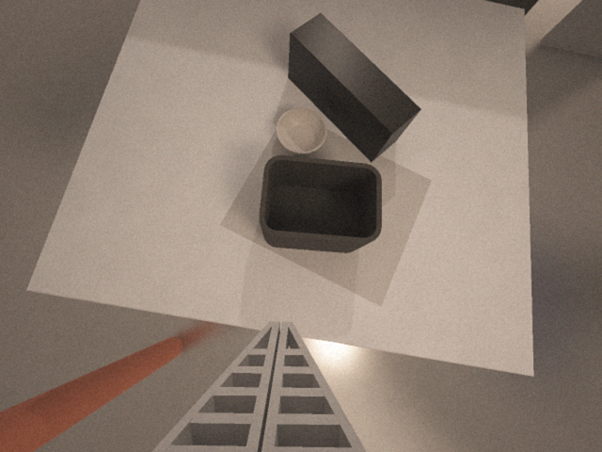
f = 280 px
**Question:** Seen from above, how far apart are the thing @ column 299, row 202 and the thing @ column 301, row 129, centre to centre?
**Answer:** around 14 cm

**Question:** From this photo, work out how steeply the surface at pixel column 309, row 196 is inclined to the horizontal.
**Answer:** around 0 degrees

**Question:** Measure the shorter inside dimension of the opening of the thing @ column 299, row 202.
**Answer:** around 9 cm

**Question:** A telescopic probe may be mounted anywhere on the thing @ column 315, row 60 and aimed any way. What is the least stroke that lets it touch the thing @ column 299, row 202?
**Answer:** around 6 cm

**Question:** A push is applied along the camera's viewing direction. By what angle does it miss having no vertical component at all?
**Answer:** around 76 degrees

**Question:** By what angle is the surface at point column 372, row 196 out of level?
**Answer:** around 89 degrees

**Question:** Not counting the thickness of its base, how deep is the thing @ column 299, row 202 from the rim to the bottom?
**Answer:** around 9 cm

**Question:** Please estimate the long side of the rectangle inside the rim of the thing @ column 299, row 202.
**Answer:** around 14 cm

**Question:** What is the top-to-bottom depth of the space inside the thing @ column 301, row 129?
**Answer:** around 2 cm

